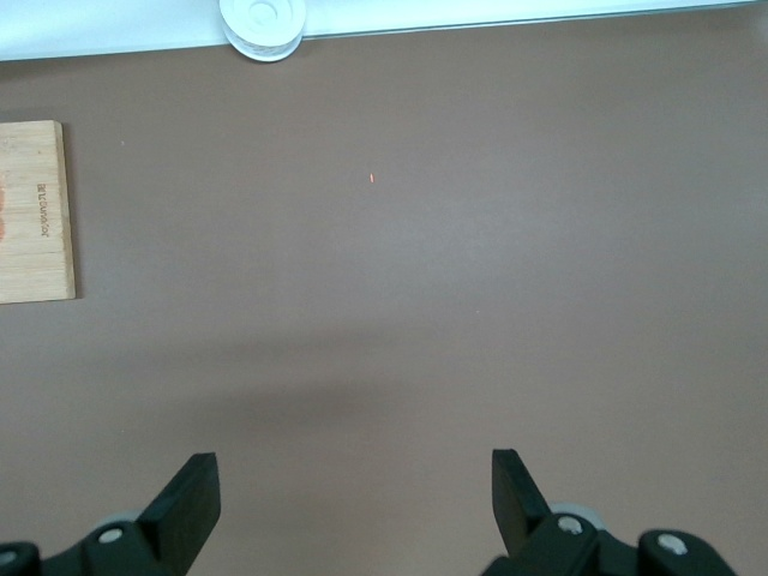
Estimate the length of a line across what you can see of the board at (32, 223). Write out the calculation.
Actual size ≈ 23.5 cm
Endpoints: (26, 123), (38, 300)
Size in pixels = √((38 − 26)² + (300 − 123)²) = 177 px
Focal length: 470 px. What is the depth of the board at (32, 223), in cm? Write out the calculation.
Depth = focal length × actual size ÷ size in pixels = 470 × 23.5 ÷ 177 = 62.4 cm
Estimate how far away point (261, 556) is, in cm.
63.9
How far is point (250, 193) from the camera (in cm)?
63.0
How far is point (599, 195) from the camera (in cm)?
62.8
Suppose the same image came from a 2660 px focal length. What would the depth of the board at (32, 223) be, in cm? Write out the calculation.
Depth = focal length × actual size ÷ size in pixels = 2660 × 23.5 ÷ 177 = 353.2 cm
